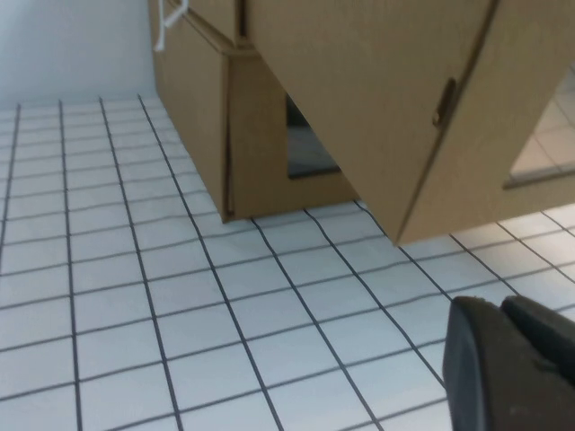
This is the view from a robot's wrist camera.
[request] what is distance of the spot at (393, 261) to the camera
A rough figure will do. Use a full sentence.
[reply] The spot at (393, 261) has a depth from the camera of 14 inches.
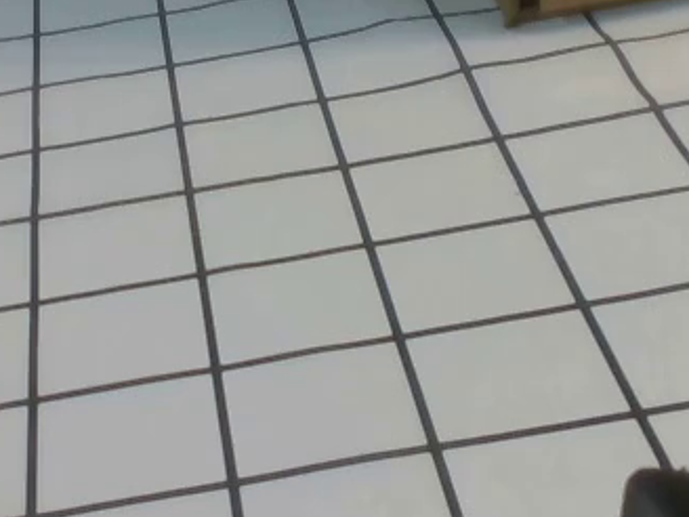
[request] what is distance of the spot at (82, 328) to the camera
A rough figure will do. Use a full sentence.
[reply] The spot at (82, 328) has a depth from the camera of 11 inches.
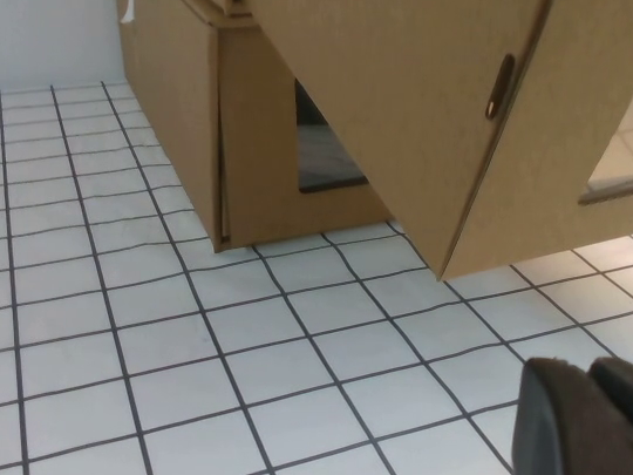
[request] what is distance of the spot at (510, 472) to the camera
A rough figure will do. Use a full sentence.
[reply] The spot at (510, 472) has a depth from the camera of 10 inches.
